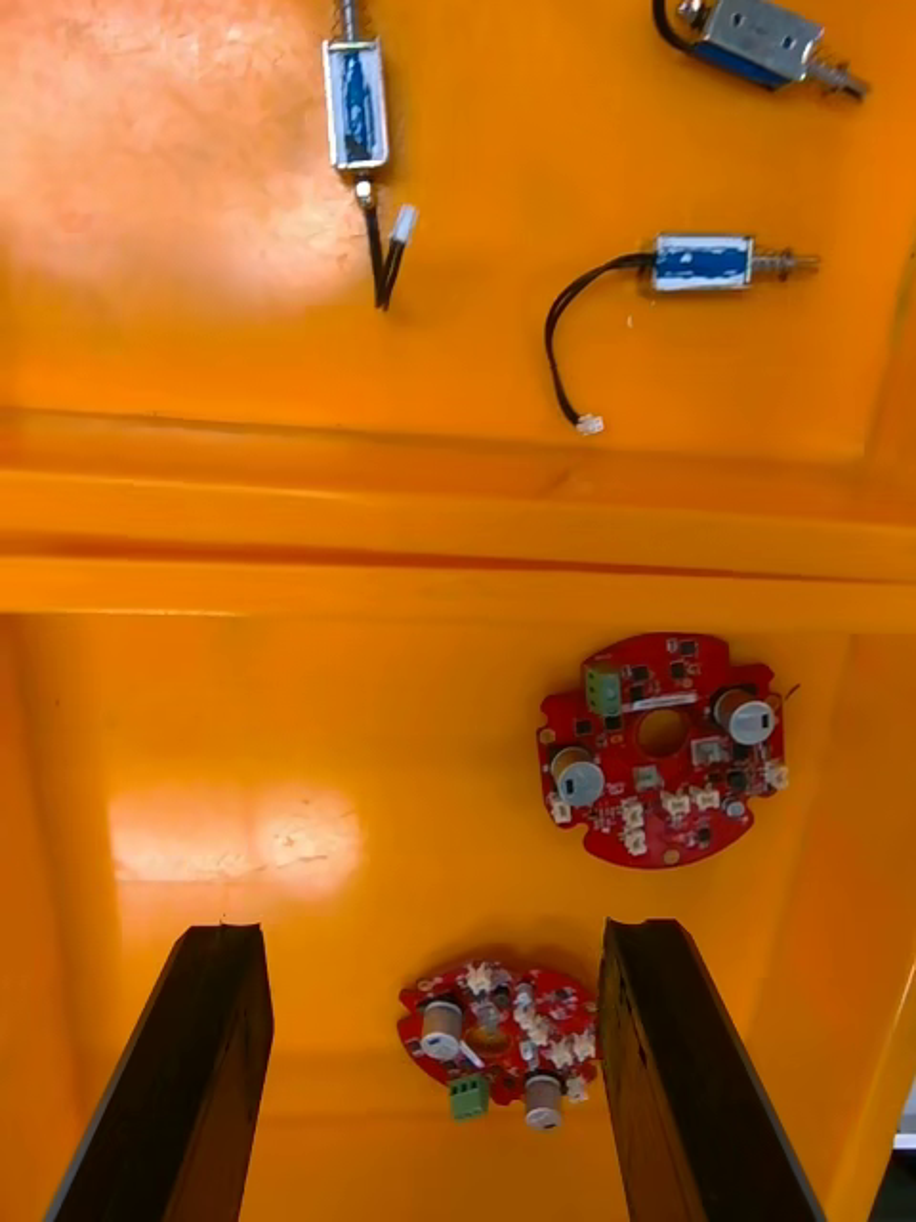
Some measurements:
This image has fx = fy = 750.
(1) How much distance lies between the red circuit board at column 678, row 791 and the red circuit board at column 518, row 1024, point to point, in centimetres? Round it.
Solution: 13cm
